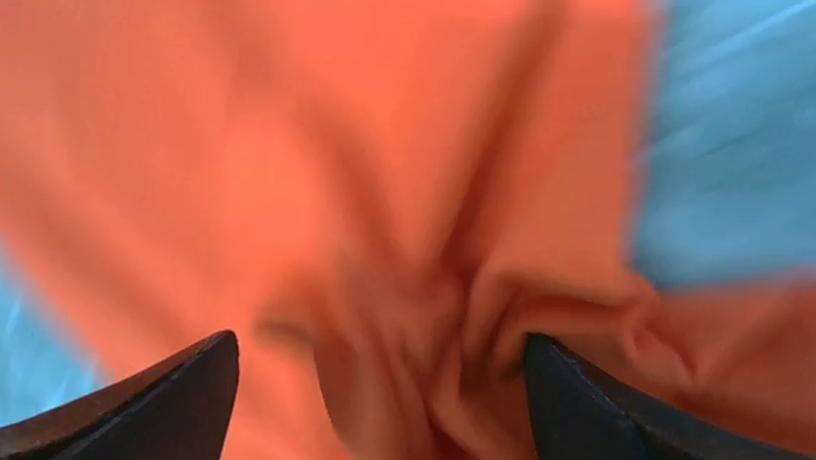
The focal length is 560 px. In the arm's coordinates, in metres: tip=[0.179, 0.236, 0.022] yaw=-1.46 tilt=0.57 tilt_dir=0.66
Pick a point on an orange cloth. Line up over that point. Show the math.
Orange cloth: pixel (354, 154)
Spot straight below the gripper: (380, 345)
Error right in the picture ≈ -0.010 m
Error up in the picture ≈ 0.049 m
Picture right, in the arm's axes = (cos(yaw), sin(yaw)) = (cos(-1.46), sin(-1.46)) = (0.111, -0.994)
Picture up, in the arm's axes = (-sin(yaw), cos(yaw)) = (0.994, 0.111)
Move = error right × picture right + error up × picture up = -0.010 × (0.111, -0.994) + 0.049 × (0.994, 0.111) = (0.048, 0.015) m
Target = tip + move = (0.179, 0.236) + (0.048, 0.015) = (0.227, 0.251) m
Distance to move = √(0.048² + 0.015²) = 0.050 m
Lined up to begin with (within 0.02 m)? 0.050 ≥ 0.02, so no
